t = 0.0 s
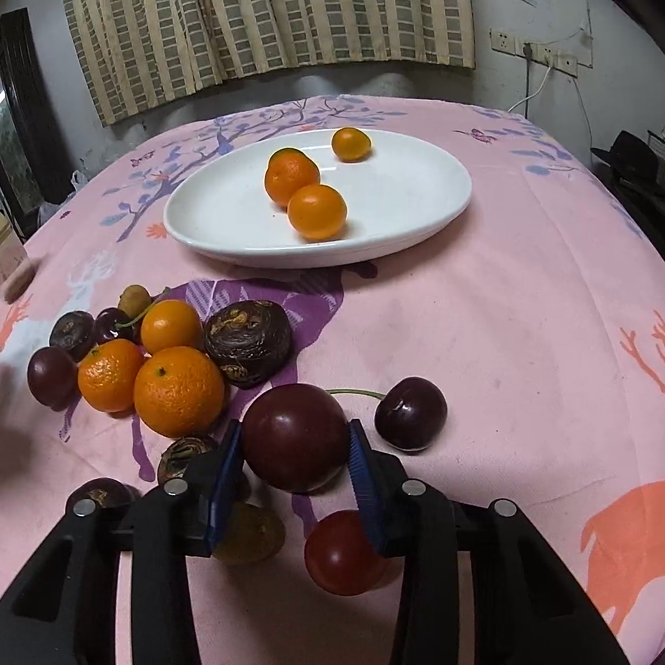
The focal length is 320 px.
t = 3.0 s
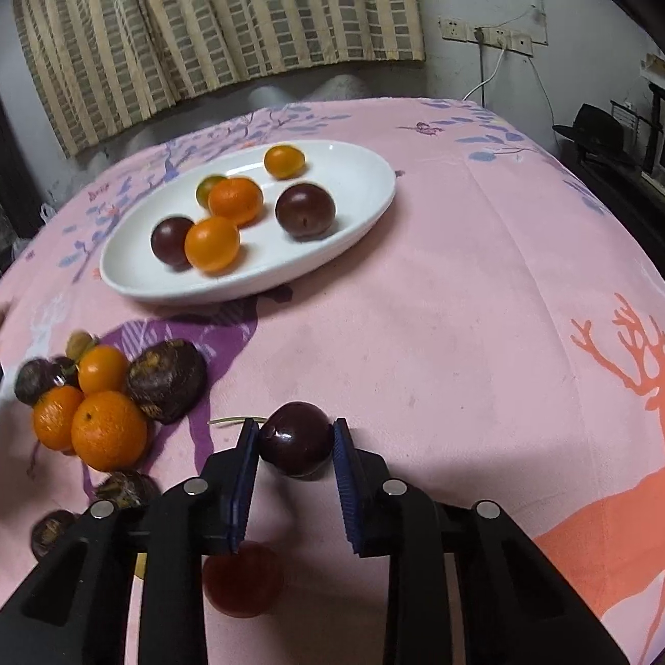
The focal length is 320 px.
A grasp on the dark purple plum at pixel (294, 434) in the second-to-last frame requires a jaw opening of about 38 millimetres.
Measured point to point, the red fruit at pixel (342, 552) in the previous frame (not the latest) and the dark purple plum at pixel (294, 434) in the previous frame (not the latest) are 42 millimetres apart.
